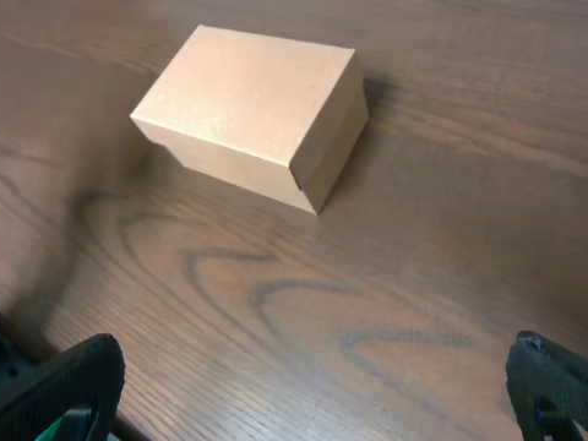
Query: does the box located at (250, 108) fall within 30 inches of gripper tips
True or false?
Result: true
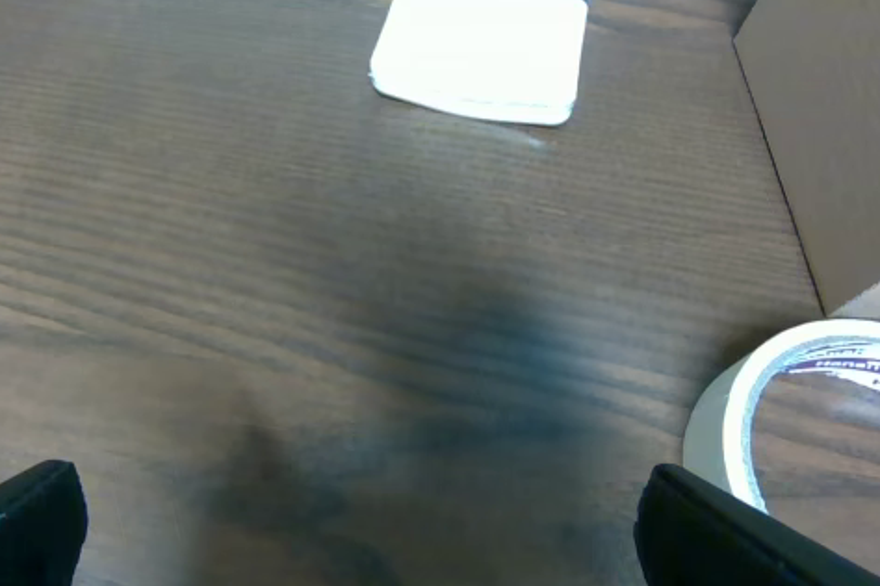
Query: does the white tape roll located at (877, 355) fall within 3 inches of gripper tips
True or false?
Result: false
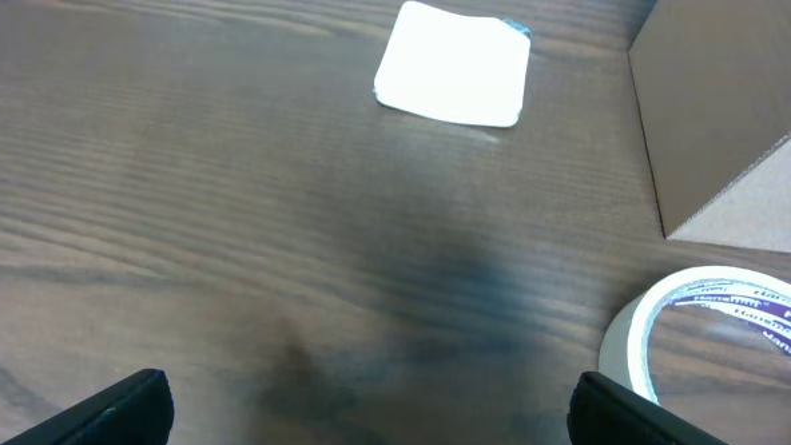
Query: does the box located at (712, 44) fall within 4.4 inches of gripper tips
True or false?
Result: false
